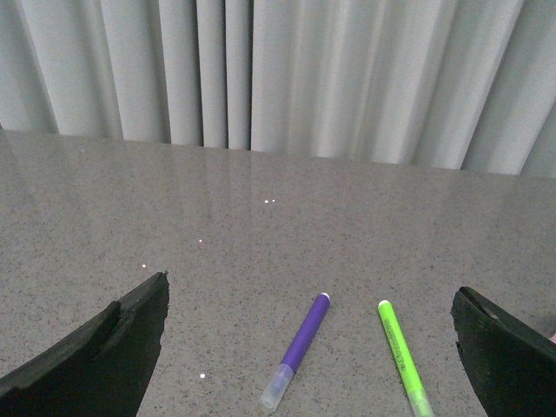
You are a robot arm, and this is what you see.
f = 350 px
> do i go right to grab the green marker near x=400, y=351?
yep
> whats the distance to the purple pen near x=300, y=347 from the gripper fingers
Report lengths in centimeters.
24.2 centimetres
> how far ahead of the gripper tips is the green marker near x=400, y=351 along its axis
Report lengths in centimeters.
13.7 centimetres
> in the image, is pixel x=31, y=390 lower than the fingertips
yep
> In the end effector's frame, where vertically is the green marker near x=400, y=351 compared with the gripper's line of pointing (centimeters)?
down 20.4 centimetres
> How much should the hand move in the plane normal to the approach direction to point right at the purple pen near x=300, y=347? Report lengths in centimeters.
right 1.2 centimetres, down 19.9 centimetres
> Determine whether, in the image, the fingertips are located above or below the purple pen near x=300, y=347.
above
